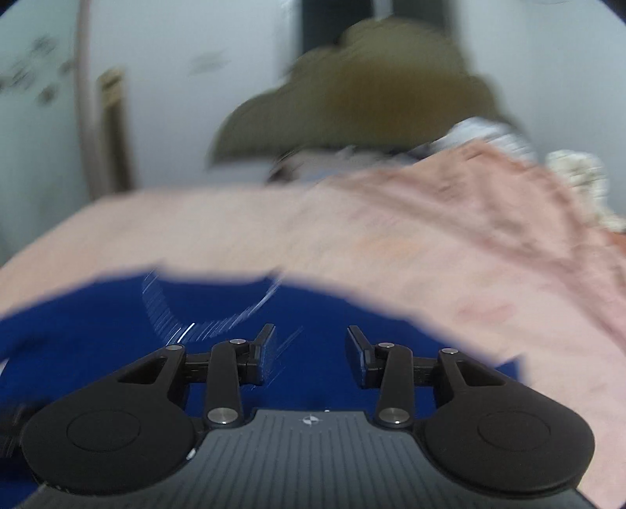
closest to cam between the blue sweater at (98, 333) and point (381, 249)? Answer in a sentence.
The nearer one is the blue sweater at (98, 333).
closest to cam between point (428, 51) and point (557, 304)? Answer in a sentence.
The nearer one is point (557, 304).
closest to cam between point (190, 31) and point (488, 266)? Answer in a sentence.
The nearer one is point (488, 266).
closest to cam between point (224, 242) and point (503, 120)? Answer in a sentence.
The nearer one is point (224, 242).
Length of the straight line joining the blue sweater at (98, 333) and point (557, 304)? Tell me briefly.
56.3 centimetres or so.
